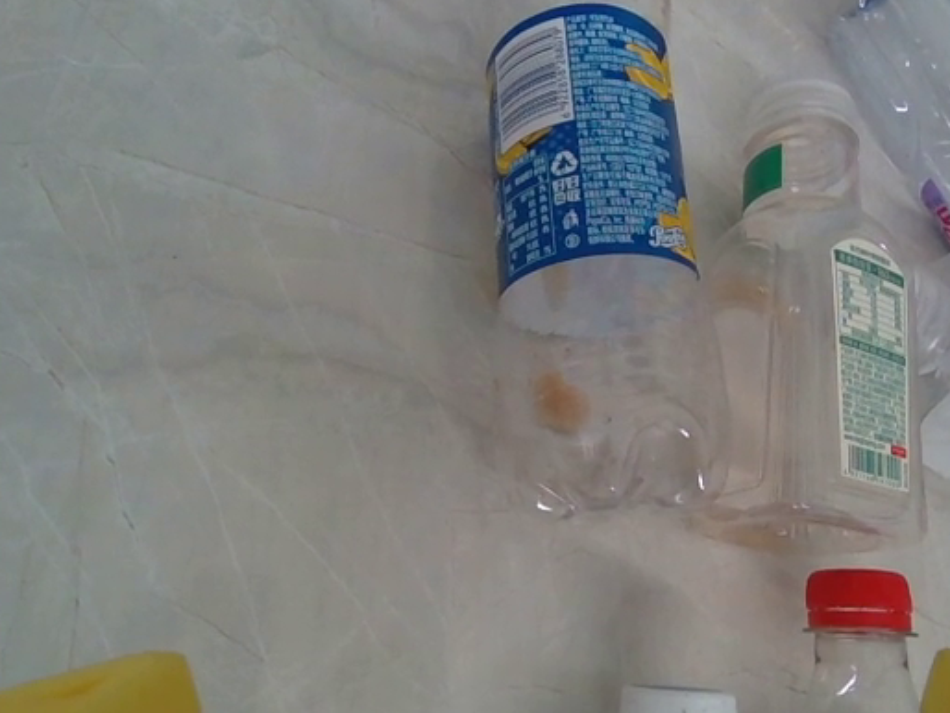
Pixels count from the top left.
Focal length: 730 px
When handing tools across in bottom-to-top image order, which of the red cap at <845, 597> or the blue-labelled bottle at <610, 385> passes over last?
the blue-labelled bottle
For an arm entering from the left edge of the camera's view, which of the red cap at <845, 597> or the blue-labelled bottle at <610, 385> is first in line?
the blue-labelled bottle
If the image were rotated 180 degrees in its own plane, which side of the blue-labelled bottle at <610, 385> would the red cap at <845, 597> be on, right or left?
left
